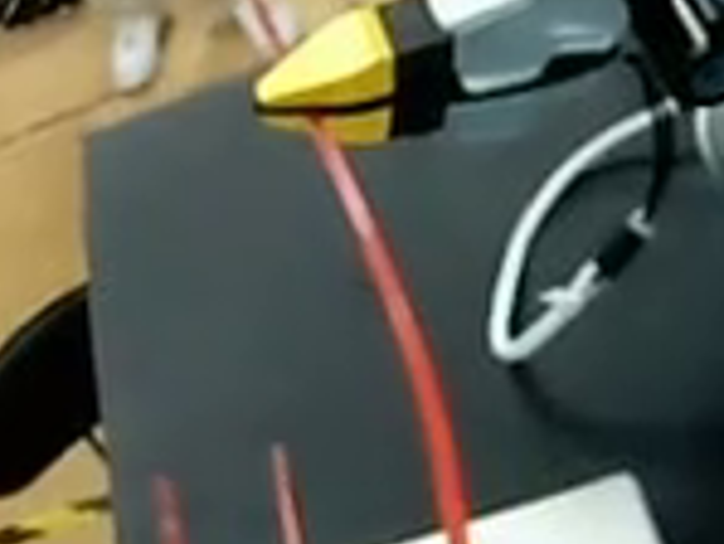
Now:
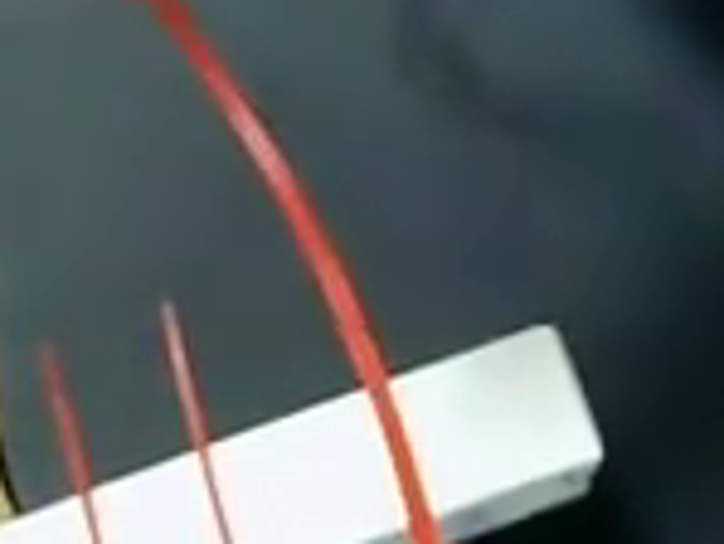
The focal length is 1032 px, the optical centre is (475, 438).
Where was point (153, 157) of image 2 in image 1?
[278, 330]
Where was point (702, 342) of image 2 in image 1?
out of view
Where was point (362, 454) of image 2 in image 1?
out of view
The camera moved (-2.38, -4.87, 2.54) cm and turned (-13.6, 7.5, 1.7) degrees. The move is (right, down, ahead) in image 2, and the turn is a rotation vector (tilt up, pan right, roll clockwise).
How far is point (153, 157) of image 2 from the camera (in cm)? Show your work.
In image 1: (278, 330)
Lens distortion: too large to triangulate
Depth ≈ 58.5 cm
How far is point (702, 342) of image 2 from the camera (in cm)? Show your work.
In image 1: out of view, so can't triangulate
Depth ≈ 55.1 cm
